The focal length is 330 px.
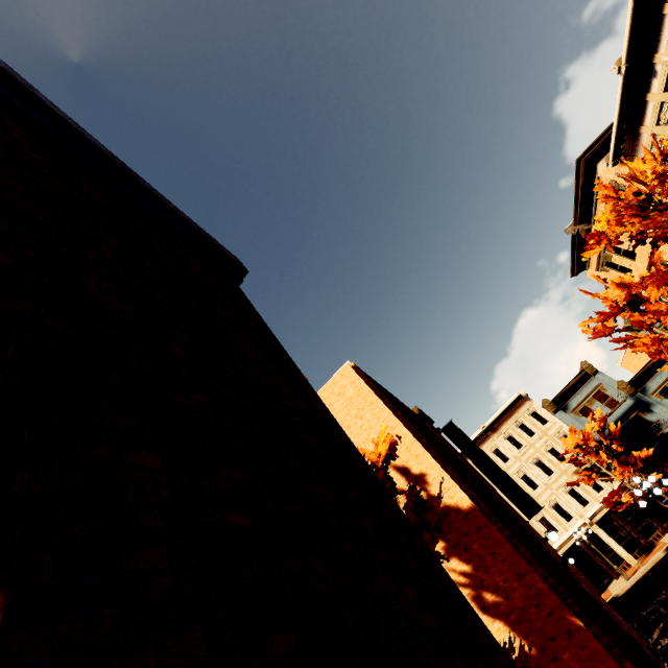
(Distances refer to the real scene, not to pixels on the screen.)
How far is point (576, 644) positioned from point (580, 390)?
96.1ft

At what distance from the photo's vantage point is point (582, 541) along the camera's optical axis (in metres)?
26.2

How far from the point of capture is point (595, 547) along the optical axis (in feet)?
77.5

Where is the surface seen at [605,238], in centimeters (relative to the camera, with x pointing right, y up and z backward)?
(943, 331, -1159)

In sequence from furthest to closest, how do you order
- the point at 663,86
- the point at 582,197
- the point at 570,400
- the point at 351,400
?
the point at 570,400 > the point at 582,197 > the point at 663,86 > the point at 351,400

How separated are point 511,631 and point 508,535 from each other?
1.84m

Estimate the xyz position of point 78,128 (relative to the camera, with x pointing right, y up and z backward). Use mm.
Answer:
(-3259, 2619, -4266)

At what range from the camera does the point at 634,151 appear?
17141mm

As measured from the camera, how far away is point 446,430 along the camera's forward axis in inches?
674

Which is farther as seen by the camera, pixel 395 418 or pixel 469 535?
pixel 395 418

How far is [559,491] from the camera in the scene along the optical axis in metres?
28.3

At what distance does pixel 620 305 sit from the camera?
18844 mm

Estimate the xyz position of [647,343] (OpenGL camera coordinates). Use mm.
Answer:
(16434, -520, -17500)

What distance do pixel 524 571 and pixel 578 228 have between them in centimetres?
2347

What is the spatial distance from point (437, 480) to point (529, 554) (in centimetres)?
251

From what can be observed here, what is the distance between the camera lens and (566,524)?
89.1 ft

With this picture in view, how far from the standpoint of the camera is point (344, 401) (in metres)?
12.1

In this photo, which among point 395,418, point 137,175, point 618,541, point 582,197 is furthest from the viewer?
point 618,541

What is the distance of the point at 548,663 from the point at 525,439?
27.8m

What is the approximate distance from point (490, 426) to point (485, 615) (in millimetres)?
27752

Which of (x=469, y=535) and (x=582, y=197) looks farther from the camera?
(x=582, y=197)

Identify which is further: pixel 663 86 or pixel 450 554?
pixel 663 86

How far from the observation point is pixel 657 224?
11.0 metres
